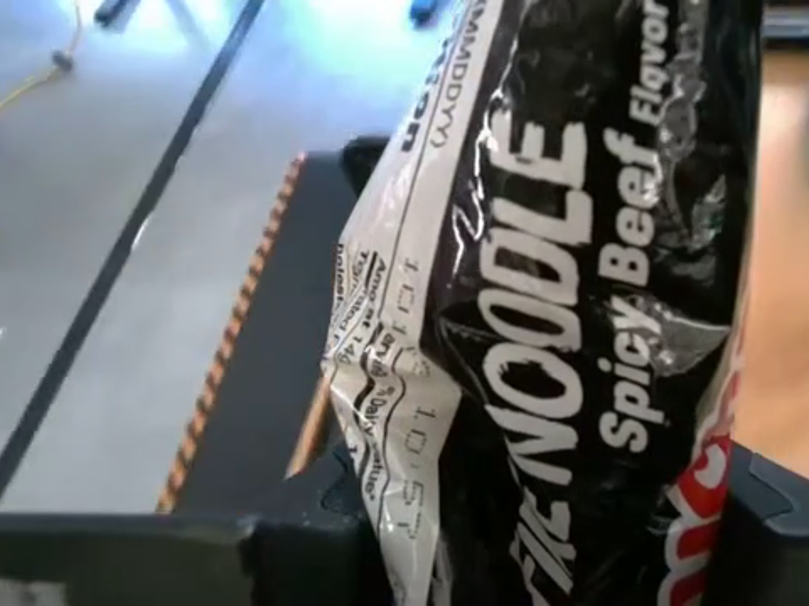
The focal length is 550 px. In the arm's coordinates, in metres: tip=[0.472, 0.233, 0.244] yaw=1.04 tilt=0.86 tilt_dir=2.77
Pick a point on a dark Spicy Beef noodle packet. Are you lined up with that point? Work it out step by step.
Dark Spicy Beef noodle packet: at (602, 303)
Spot straight below the gripper: (520, 403)
Gap right in the image: about 0.014 m
Gap up in the image: about -0.009 m (as if seen from straight overhead; perspective puts the point's pixel above the landing spot)
Image right, in the arm's axes = (cos(yaw), sin(yaw)) = (cos(1.04), sin(1.04)) = (0.506, 0.862)
Image up, in the arm's axes = (-sin(yaw), cos(yaw)) = (-0.862, 0.506)
Move = gap right * image right + gap up * image up = 0.014 * (0.506, 0.862) + (-0.009) * (-0.862, 0.506) = (0.015, 0.008) m
Goal = tip + move = (0.472, 0.233) + (0.015, 0.008) = (0.487, 0.241) m
Length of the move = sqrt(0.015^2 + 0.008^2) = 0.017 m
Lined up (within 0.02 m)? 0.017 < 0.02, so yes
